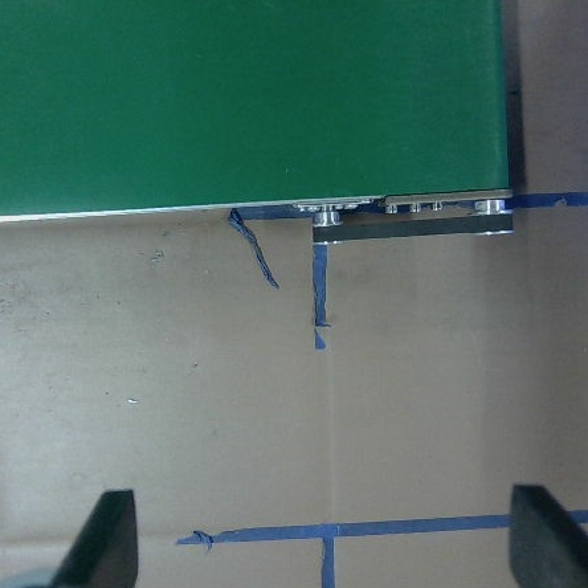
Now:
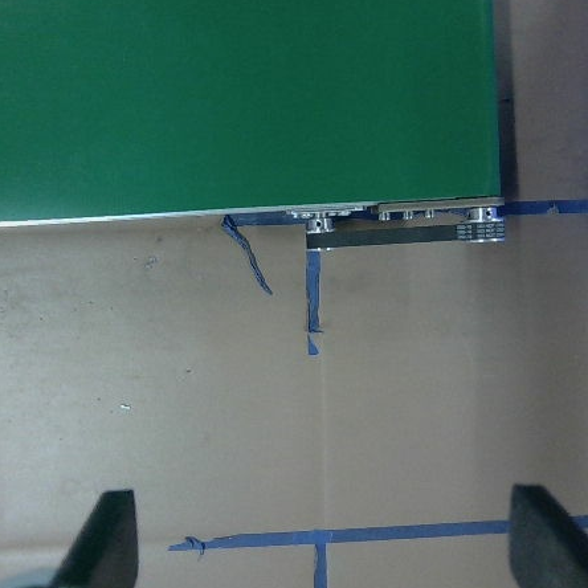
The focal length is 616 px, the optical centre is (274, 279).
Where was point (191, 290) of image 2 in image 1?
[198, 284]
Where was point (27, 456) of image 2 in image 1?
[35, 450]
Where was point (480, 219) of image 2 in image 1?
[488, 211]
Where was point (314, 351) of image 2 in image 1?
[321, 345]
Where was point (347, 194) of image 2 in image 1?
[354, 187]
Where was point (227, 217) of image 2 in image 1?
[233, 211]
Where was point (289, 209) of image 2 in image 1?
[295, 203]
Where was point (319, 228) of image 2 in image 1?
[326, 221]
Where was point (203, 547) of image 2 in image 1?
[211, 541]
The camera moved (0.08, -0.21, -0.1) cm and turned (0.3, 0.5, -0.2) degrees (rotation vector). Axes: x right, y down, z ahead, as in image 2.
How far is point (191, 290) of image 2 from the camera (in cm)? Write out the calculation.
Same point in image 1: (198, 284)
Lens distortion: small
With the camera's turn undone = (198, 284) rotated by (-0.3, -0.5, 0.2) degrees = (193, 287)
Disparity in y = 287 - 290 = -3 px, too small to triangulate
Depth ≈ 45.0 cm
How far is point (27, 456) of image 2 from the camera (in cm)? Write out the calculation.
Same point in image 1: (35, 450)
Lens distortion: small
With the camera's turn undone = (35, 450) rotated by (-0.3, -0.5, 0.2) degrees = (28, 453)
Disparity in y = 453 - 456 = -3 px, too small to triangulate
Depth ≈ 45.4 cm
